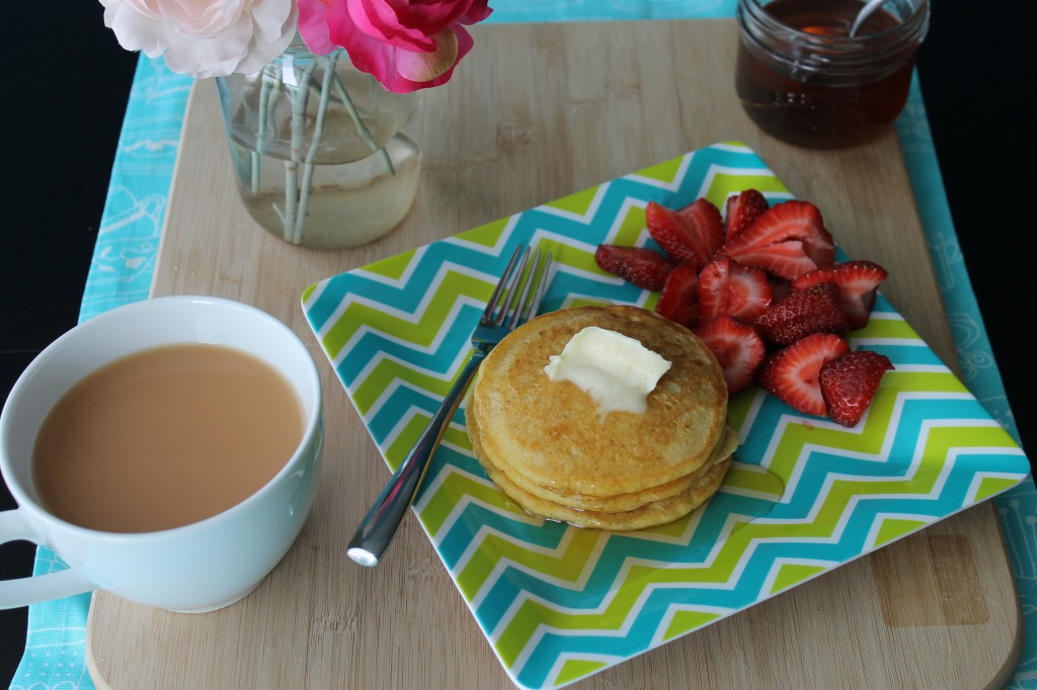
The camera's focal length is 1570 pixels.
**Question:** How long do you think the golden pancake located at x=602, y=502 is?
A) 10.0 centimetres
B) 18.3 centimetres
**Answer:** A) 10.0 centimetres

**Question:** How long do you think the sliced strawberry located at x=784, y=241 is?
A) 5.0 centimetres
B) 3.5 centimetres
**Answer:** A) 5.0 centimetres

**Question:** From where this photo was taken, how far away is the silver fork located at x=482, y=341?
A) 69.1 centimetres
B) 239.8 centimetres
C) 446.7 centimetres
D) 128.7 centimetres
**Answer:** A) 69.1 centimetres

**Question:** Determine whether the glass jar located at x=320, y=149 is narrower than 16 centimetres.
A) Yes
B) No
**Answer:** A) Yes

